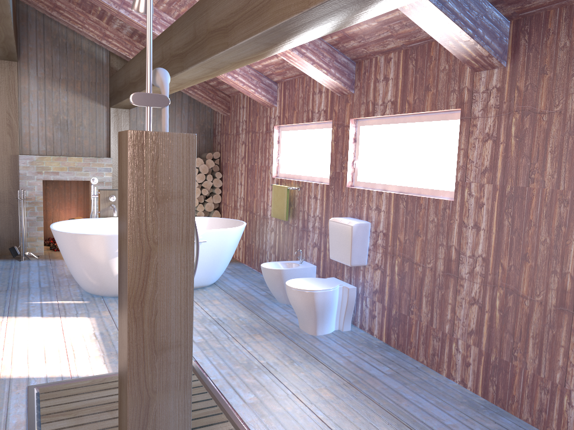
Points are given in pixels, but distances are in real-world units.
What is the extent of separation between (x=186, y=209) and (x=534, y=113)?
1934 millimetres

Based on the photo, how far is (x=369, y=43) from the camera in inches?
147

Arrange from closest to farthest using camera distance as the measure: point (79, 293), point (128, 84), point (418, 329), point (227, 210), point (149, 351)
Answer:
point (149, 351) < point (418, 329) < point (79, 293) < point (128, 84) < point (227, 210)

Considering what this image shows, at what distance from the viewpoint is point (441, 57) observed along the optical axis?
3.26 m

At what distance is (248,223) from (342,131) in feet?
7.82

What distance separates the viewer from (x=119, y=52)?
244 inches

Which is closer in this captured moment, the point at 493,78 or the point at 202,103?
the point at 493,78

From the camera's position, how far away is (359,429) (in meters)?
2.60

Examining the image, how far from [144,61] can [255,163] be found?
1892mm

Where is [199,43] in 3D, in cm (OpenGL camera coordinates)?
(-57, 110, -320)

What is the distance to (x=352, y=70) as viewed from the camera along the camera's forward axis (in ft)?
13.6

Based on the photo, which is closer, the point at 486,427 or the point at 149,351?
the point at 149,351

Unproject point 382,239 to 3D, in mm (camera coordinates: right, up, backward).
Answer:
(743, -189, -3863)

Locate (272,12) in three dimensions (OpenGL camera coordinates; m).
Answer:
(-0.07, 0.92, -2.24)

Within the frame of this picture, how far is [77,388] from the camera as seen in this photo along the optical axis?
291cm

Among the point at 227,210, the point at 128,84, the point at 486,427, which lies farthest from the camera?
the point at 227,210

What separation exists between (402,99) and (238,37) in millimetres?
1498

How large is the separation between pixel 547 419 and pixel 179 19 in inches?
136

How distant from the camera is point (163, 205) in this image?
1.90 m

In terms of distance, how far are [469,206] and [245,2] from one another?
1.78 m

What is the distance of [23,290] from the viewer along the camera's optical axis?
16.0 ft

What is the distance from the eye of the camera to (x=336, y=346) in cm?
373

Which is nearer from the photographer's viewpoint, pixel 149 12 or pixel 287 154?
pixel 149 12
